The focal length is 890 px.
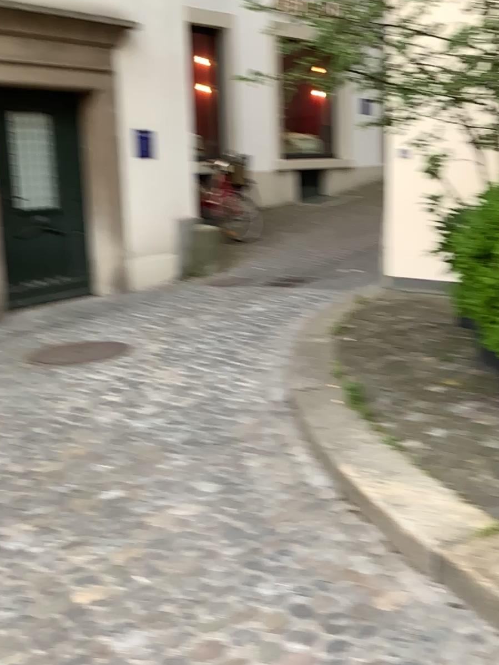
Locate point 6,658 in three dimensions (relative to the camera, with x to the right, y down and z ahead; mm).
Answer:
(-699, 939, 2623)

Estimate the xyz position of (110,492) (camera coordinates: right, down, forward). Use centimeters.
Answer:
(-58, 67, 381)

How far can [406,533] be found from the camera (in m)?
3.23

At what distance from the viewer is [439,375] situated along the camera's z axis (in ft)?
15.8

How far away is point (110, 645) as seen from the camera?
266cm

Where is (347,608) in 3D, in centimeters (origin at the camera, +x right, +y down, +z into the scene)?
(31, 88, 282)

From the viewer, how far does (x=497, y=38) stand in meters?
3.60

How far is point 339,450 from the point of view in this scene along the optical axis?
4.01m

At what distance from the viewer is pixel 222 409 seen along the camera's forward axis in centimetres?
490

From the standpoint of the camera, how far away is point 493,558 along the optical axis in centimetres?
287

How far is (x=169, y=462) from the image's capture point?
13.6 ft

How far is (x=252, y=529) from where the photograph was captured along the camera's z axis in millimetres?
3417
